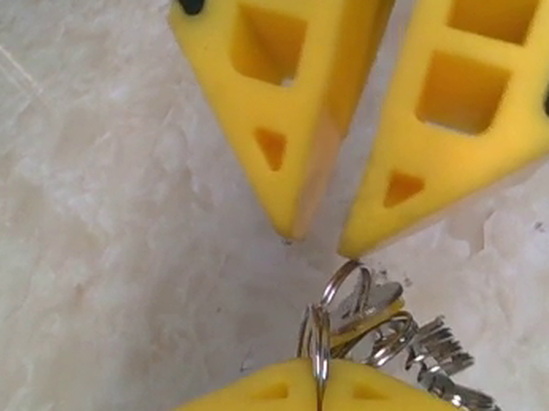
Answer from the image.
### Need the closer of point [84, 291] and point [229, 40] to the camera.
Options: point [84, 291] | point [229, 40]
point [229, 40]

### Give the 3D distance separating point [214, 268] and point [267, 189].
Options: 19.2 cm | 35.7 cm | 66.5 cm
35.7 cm

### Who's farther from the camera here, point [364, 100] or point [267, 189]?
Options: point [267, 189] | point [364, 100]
point [364, 100]

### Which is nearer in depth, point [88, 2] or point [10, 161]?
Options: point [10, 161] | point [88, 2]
point [10, 161]

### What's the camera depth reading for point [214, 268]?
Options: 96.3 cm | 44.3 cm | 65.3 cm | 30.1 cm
44.3 cm

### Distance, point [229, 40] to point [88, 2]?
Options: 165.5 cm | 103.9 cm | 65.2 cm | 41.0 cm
65.2 cm

